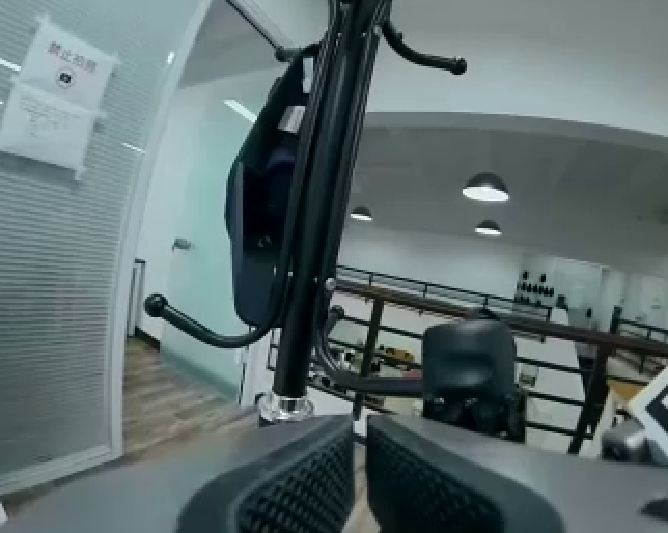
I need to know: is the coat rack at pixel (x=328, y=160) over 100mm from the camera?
yep

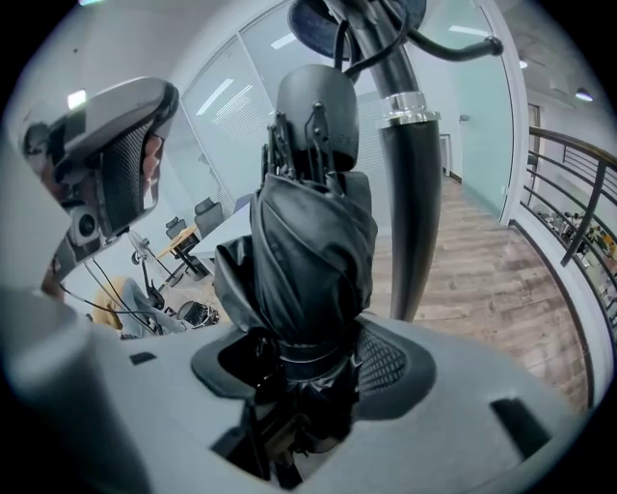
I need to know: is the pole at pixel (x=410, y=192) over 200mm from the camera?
nope

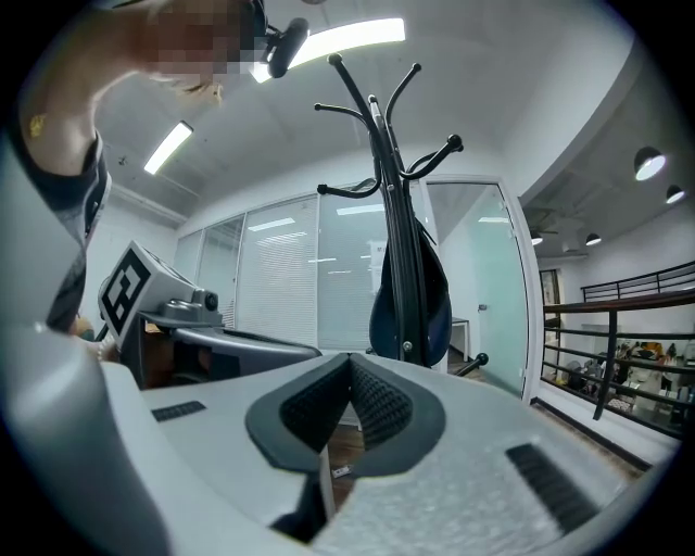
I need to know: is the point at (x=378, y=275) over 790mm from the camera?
yep

